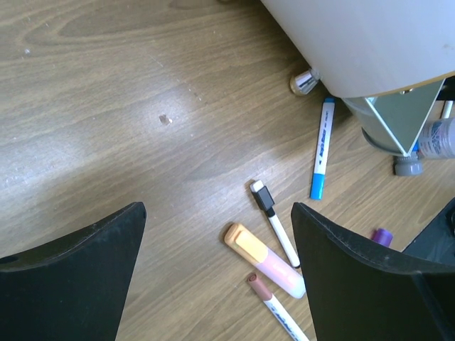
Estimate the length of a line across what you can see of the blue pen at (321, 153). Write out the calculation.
Real span ≈ 12.3 cm
Edge pixels: (315, 199), (329, 97)
Apparent span = sqrt((329 - 315)^2 + (199 - 97)^2) = 103 px
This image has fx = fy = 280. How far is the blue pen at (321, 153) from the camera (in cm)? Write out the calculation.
Distance from the camera = focal length * real span / apparent span = 280 * 12.3 / 103 = 33.4 cm
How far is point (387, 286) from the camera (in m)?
0.061
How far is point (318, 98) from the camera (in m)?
0.334
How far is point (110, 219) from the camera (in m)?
0.116
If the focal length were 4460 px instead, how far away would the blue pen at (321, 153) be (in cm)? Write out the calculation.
Distance from the camera = focal length * real span / apparent span = 4460 * 12.3 / 103 = 532.6 cm
